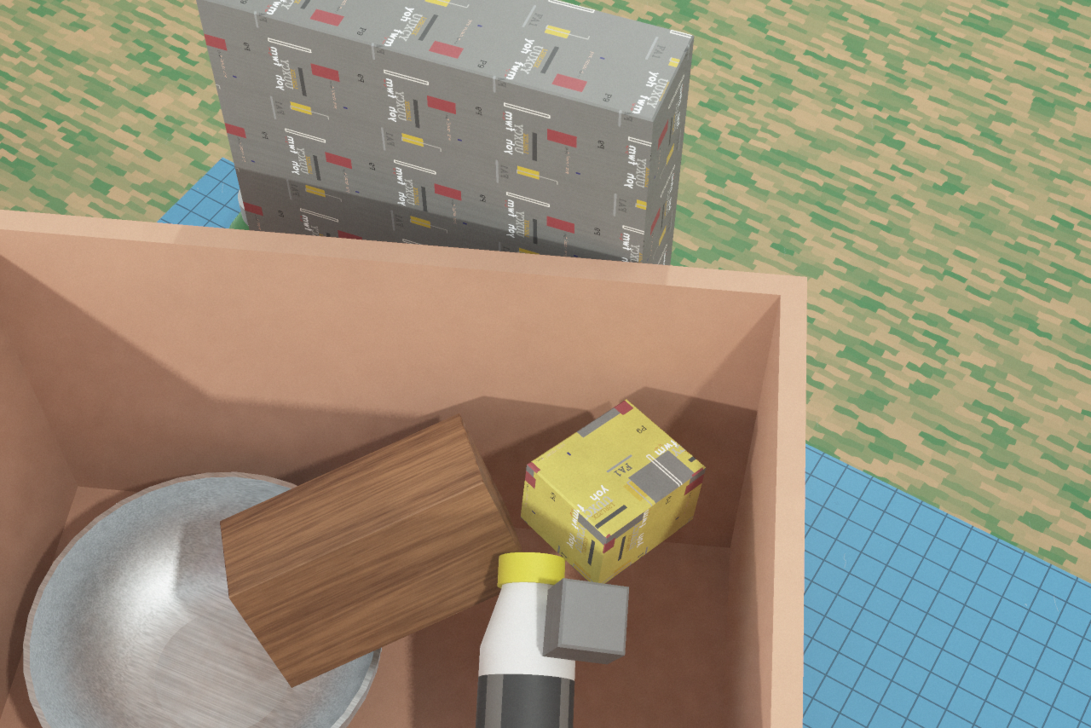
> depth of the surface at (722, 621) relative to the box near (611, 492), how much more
13.3 centimetres
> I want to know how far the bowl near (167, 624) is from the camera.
79.7 centimetres
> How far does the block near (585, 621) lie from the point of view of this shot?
64.4 centimetres
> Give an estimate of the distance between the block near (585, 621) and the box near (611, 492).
5.9 centimetres
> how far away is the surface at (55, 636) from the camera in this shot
76.0 centimetres
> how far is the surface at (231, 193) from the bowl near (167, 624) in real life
30.5 centimetres
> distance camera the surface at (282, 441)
79.1 centimetres
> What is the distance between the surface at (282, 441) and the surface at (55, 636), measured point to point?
14.5 centimetres
